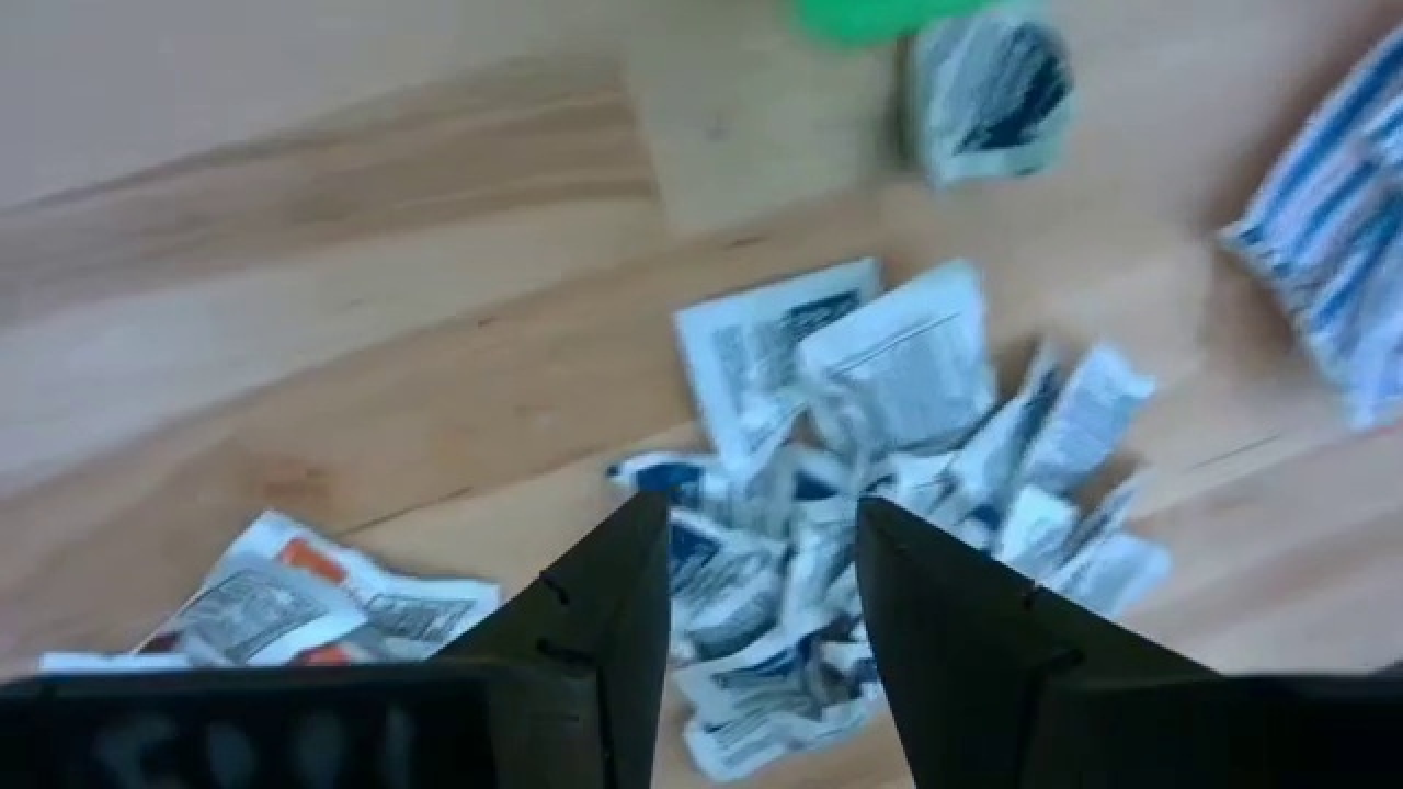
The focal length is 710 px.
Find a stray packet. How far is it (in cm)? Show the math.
Pixel: (893, 362)
Opposite edges: (800, 374), (985, 351)
Size in the image = sqrt((985 - 800)^2 + (374 - 351)^2) = 186 px
Physical size ≈ 4.5 cm
Depth = focal length * physical size / size in the image = 710 * 4.5 / 186 = 17.2 cm
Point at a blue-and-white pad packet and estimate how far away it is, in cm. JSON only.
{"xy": [1318, 231], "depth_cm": 18.8}
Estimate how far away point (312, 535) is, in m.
0.162
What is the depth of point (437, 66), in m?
0.131
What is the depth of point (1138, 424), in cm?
21.0
